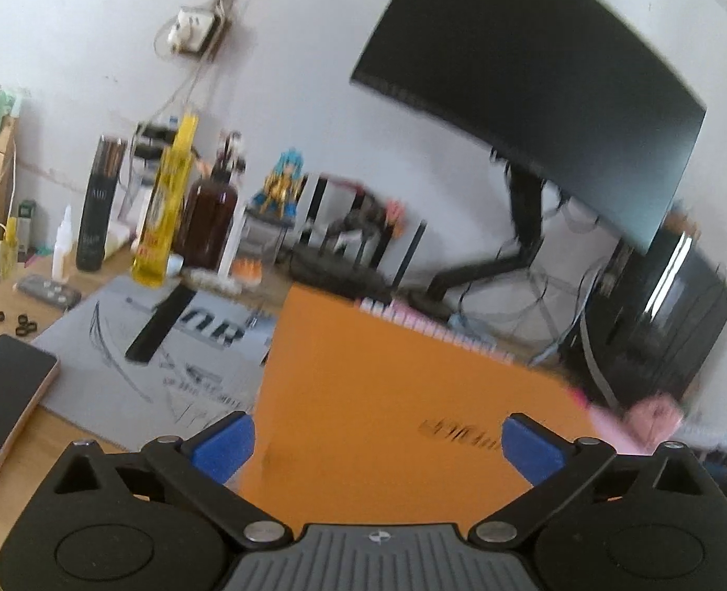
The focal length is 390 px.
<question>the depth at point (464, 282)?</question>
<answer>0.80 m.</answer>
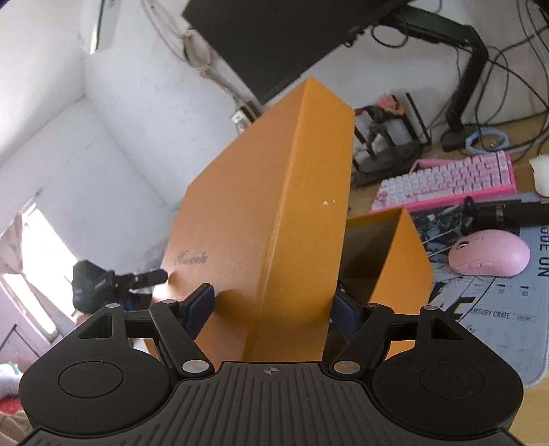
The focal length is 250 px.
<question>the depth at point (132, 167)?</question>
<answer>2.27 m.</answer>
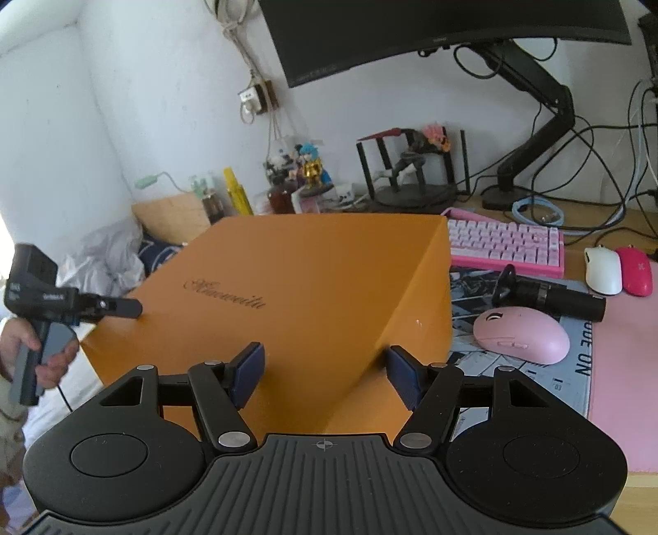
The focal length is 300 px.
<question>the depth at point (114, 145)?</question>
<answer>1.79 m.</answer>
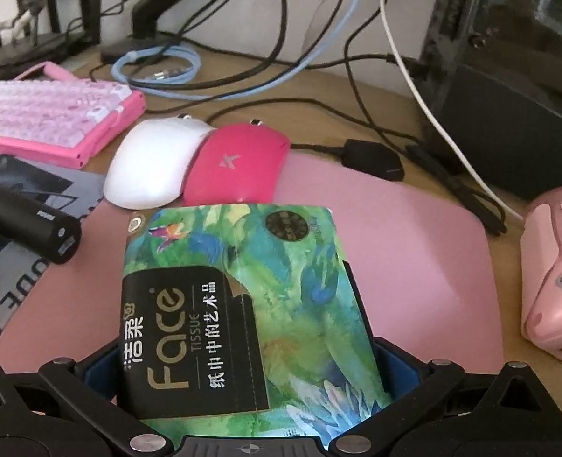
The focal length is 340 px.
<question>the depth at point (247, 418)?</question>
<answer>0.08 m.</answer>
